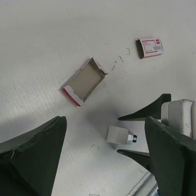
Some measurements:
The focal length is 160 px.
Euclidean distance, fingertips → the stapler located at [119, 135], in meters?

roughly 0.133 meters

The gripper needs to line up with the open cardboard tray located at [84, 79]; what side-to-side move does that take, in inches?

1.3 inches to the left

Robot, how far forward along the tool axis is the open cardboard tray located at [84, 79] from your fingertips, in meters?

roughly 0.110 meters

